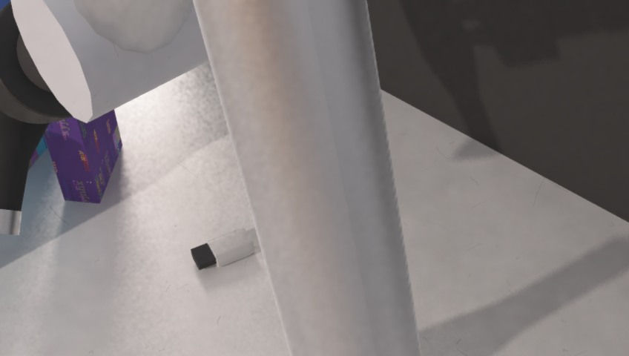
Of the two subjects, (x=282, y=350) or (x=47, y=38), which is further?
(x=282, y=350)

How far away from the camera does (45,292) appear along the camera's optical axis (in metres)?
0.875

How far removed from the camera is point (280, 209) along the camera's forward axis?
334 mm

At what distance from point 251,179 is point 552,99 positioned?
626 mm

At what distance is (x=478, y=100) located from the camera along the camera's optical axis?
971 mm

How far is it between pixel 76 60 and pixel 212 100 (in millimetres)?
643

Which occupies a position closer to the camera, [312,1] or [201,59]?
[312,1]

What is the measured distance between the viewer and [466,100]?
0.983 m

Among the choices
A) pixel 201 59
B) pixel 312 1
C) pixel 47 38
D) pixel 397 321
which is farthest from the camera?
pixel 201 59

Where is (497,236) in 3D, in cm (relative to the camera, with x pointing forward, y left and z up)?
(91.6, -18.3, -5.9)

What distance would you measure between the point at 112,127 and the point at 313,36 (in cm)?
70.9

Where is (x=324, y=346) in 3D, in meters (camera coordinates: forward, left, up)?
(0.373, -0.004, -0.069)

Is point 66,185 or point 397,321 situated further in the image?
point 66,185

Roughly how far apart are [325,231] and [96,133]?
0.630 metres

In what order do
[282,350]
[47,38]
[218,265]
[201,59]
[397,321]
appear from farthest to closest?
1. [218,265]
2. [282,350]
3. [201,59]
4. [47,38]
5. [397,321]

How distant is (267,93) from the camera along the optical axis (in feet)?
0.997

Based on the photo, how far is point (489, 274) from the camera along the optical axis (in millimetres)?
885

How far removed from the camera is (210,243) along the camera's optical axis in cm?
89.2

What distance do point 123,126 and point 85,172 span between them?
126 mm

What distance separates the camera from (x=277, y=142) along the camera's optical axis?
315 mm

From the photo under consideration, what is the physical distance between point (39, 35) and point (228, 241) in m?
0.470

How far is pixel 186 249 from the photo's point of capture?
90.9 centimetres

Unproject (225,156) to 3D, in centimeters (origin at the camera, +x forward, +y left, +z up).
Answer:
(99.6, 9.6, 2.3)
